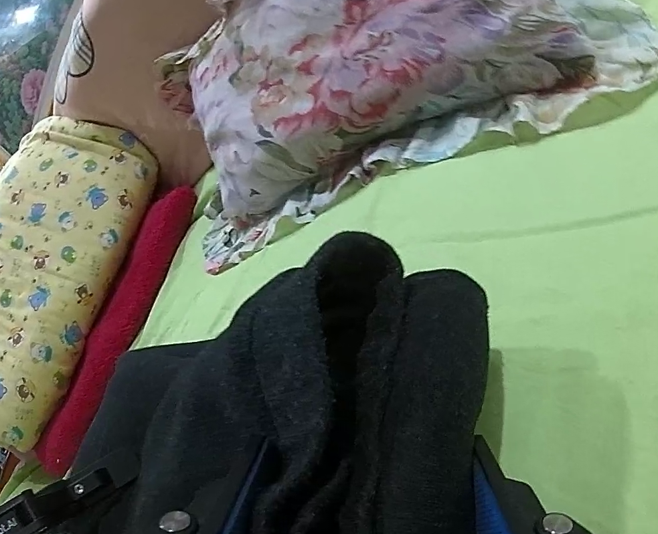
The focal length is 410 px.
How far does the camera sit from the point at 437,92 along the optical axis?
0.24 meters

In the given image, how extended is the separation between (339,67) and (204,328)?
0.24m

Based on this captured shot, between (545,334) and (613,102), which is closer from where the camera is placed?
(545,334)

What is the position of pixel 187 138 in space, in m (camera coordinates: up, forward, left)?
(0.185, 0.538, 0.199)

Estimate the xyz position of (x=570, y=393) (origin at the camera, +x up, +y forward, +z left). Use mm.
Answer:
(-40, 118, -82)

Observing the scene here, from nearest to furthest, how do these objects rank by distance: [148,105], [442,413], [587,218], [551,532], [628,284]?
[551,532] < [442,413] < [628,284] < [587,218] < [148,105]

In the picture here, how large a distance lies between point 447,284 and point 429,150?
163 millimetres

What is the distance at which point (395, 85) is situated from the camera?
25.1cm

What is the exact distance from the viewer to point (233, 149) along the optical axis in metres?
0.37

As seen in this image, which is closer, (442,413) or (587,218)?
(442,413)

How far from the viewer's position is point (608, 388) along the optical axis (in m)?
0.11

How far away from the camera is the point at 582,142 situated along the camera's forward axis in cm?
18.1

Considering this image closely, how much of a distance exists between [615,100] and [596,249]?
0.351 feet

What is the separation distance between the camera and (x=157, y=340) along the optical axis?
416mm

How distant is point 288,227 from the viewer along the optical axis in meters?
0.34

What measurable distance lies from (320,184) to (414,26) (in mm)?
150

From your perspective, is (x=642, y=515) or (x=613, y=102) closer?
(x=642, y=515)

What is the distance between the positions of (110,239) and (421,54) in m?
0.48

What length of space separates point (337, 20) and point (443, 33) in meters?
0.08

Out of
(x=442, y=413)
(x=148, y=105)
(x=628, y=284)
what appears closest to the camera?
(x=442, y=413)

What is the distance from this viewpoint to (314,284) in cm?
12.2

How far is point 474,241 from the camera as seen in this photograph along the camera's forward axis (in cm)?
19.5

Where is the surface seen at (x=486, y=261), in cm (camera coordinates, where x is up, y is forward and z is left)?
(0.4, 18.1, -7.2)
